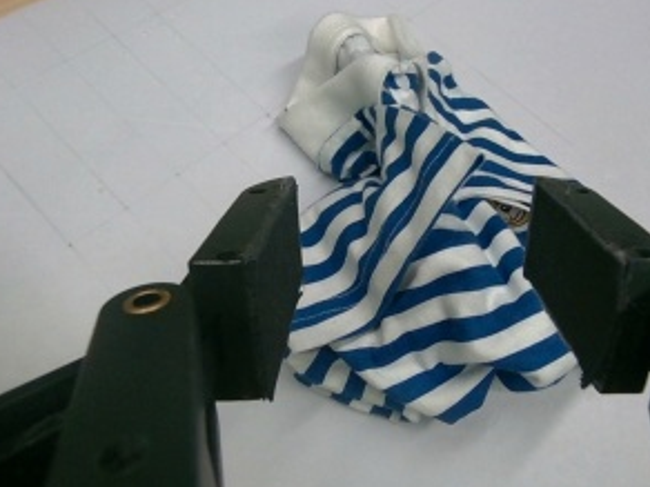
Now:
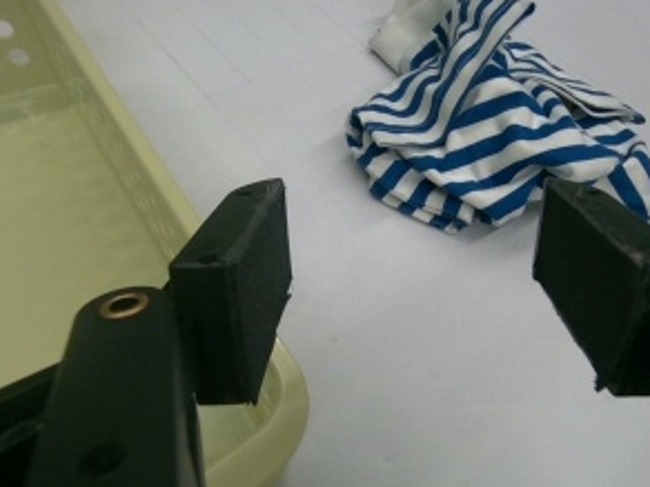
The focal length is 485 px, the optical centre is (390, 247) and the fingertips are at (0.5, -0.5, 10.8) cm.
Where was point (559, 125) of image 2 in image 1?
[523, 311]
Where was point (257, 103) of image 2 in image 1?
[139, 244]
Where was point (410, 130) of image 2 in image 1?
[335, 306]
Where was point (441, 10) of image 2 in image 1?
[364, 94]
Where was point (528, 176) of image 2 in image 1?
[483, 373]
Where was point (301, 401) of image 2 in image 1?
out of view
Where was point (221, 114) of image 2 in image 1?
[94, 272]
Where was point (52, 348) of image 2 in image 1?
out of view
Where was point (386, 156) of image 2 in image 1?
[306, 352]
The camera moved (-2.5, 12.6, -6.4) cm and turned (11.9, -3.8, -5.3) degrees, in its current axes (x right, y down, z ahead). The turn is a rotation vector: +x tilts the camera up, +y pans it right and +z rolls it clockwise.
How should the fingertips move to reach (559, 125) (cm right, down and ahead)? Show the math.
In image 1: (523, 311)
Lens distortion: small
With the camera's turn undone = (523, 311) rotated by (-11.9, 3.8, 5.3) degrees = (555, 435)
Shift in y = 435 - 125 = 310 px
Pixels from centre = 435 - 247 = 188 px
Depth = (focal length · move down - pixels from centre · move ahead) / shift = (485 · 12.6 - 188 · (-6.4)) / 310 = (6111 - (-1203.2)) / 310 = 7314.2 / 310 = 23.6 cm
Right of the camera = (x - centre x) · depth / focal length = (559 - 390) · 23.6 / 485 = 8.2 cm
Down from the camera = (y - centre y) · depth / focal length = (125 - 247) · 23.6 / 485 = -5.9 cm
From the fingertips = (right, down, depth) - fingertips = (8.2, -5.9, 23.6) - (0.5, -0.5, 10.8) = (7.7, -5.4, 12.8) cm
Between the fingers? no
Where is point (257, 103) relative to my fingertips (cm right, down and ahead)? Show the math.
In image 1: (139, 244)
Lens distortion: small
With the camera's turn undone = (139, 244) rotated by (-11.9, 3.8, 5.3) degrees = (172, 323)
Shift in y = 323 - 103 = 220 px
Pixels from centre = 323 - 247 = 76 px
Depth = (focal length · move down - pixels from centre · move ahead) / shift = (485 · 12.6 - 76 · (-6.4)) / 220 = (6111 - (-486.4)) / 220 = 6597.4 / 220 = 30.0 cm
Right of the camera = (x - centre x) · depth / focal length = (257 - 390) · 30.0 / 485 = -8.2 cm
Down from the camera = (y - centre y) · depth / focal length = (103 - 247) · 30.0 / 485 = -8.9 cm
From the fingertips = (right, down, depth) - fingertips = (-8.2, -8.9, 30.0) - (0.5, -0.5, 10.8) = (-8.7, -8.4, 19.2) cm
Between the fingers? no
